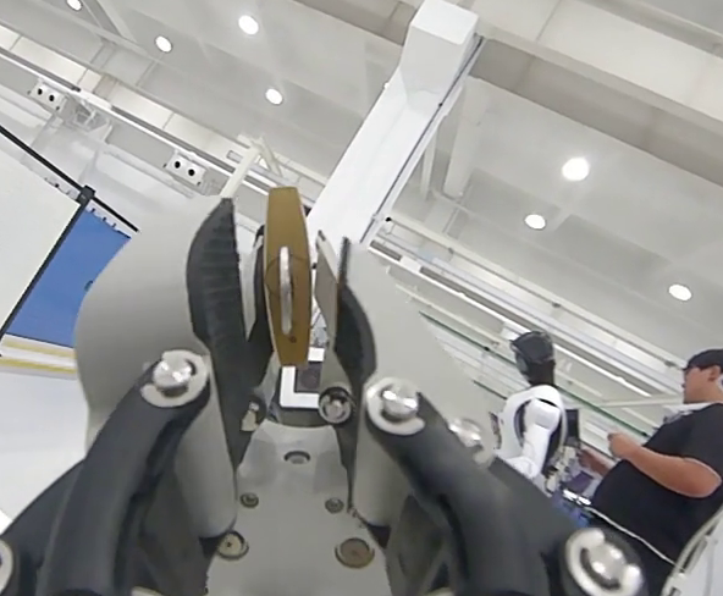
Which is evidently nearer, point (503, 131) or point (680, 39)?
point (680, 39)

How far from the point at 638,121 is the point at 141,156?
288.52 inches

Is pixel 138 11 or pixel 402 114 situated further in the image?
pixel 138 11

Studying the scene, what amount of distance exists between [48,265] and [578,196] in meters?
7.692

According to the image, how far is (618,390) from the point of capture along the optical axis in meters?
9.339

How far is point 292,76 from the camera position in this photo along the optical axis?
368.97 inches

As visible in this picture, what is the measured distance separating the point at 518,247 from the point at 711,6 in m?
4.246

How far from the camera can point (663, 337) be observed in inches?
387.55

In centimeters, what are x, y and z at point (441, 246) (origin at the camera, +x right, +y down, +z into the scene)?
(130.9, -86.0, 974.0)

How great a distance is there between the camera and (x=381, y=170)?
7.320 metres

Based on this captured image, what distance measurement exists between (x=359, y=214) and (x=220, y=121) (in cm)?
387.9

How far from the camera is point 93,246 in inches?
144.96

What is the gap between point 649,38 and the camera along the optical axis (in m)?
7.126

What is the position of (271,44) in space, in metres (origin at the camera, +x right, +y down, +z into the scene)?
(-1.407, -3.991, 8.883)

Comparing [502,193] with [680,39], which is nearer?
[680,39]

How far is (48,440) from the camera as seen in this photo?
266.8 cm

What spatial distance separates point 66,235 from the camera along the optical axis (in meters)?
3.399
